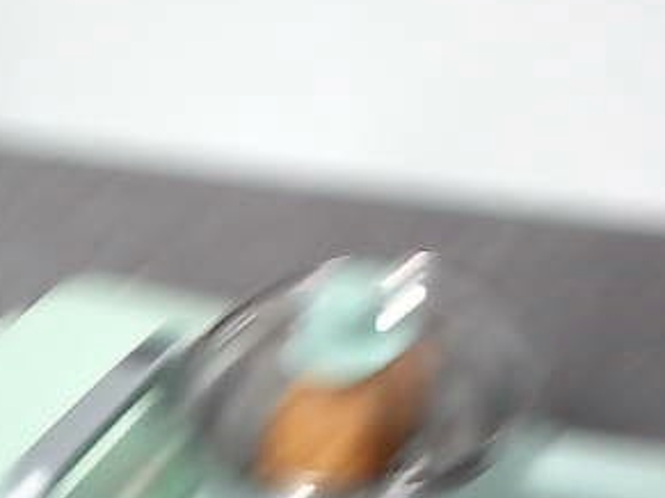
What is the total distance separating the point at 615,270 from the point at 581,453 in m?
0.345

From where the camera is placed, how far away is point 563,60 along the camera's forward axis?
0.780m

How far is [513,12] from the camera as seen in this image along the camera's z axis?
78.0cm

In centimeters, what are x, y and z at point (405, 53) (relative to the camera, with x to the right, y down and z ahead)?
(5.7, -15.3, 83.4)

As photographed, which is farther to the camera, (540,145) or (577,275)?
(540,145)

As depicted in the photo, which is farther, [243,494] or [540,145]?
[540,145]

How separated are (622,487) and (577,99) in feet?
1.426

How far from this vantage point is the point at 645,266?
2.466ft

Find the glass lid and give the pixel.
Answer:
(369,366)

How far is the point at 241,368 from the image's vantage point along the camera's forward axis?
471 mm

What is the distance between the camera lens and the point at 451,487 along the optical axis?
0.394 metres

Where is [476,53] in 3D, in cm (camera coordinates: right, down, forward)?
(10.8, -14.8, 80.9)

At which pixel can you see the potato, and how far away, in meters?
(334, 428), 0.437 meters

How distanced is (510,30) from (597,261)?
18.2cm

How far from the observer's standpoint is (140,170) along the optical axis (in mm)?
975

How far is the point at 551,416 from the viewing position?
624mm

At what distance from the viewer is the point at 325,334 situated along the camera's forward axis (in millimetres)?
425

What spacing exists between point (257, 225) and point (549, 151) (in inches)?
9.42

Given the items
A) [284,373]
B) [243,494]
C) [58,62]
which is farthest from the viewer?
[58,62]
